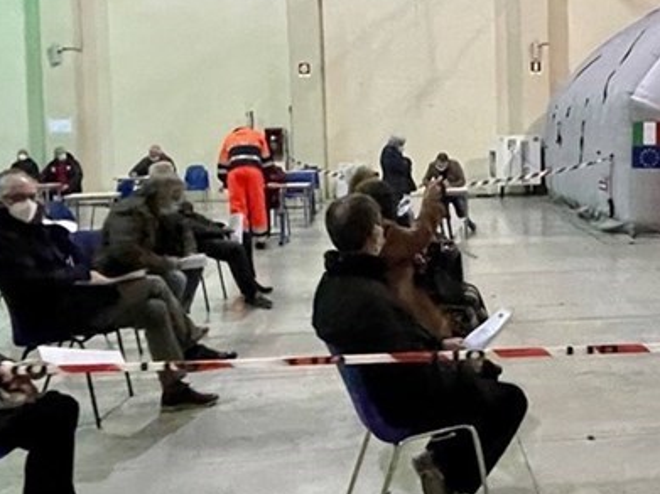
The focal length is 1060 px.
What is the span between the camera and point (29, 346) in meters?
4.78

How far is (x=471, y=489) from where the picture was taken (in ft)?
10.6

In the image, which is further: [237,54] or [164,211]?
[237,54]

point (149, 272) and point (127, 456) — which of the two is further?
point (149, 272)

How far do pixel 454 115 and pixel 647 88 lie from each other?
8.18 meters

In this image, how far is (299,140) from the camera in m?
18.9

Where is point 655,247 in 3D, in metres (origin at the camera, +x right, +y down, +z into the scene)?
(3.33, 0.00, 10.55)

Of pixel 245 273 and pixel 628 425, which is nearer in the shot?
pixel 628 425

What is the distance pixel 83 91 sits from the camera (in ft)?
61.7

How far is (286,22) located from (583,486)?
16.1 metres

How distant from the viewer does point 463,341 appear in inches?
127

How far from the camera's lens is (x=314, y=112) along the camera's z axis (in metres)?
18.9

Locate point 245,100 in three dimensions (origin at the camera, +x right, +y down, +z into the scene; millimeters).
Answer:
(-1483, -2616, 19055)

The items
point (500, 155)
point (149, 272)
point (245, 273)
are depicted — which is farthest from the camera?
point (500, 155)

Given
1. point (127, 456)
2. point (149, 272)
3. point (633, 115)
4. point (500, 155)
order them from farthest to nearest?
point (500, 155) → point (633, 115) → point (149, 272) → point (127, 456)

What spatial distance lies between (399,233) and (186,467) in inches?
47.1

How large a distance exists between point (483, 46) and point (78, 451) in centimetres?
1589

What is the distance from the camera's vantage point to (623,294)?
769 centimetres

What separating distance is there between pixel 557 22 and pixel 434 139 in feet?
10.2

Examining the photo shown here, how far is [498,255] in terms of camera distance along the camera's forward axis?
34.2 ft

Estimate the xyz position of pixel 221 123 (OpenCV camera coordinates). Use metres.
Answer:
(-1.90, -2.19, 19.06)

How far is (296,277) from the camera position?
936 cm

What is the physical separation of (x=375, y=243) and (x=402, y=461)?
123 centimetres
